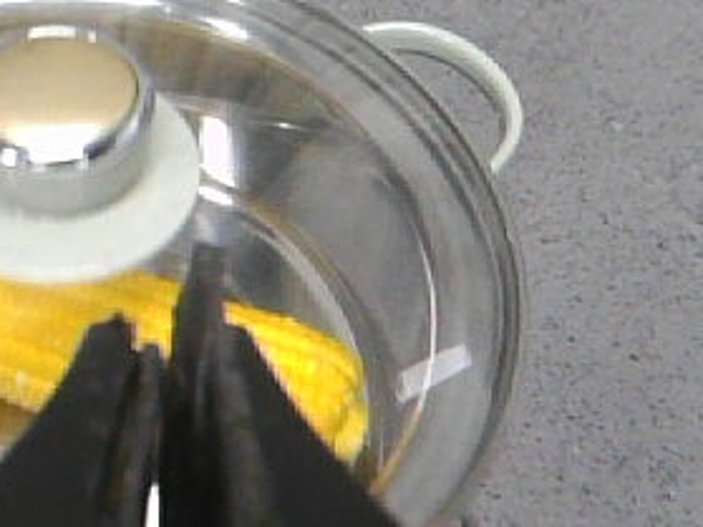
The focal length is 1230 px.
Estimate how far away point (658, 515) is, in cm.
42.9
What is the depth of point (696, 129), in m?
0.55
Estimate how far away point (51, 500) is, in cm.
8.5
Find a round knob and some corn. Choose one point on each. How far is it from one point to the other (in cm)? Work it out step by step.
Round knob: pixel (54, 107), depth ~ 28.0 cm
Corn: pixel (8, 336), depth ~ 36.8 cm
Offset across the image ~ 7.1 cm
Depth offset = 36.8 - 28.0 = 8.8 cm
Distance = sqrt(offset across the image**2 + depth offset**2) = sqrt(7.1**2 + 8.8**2) = 11.3 cm
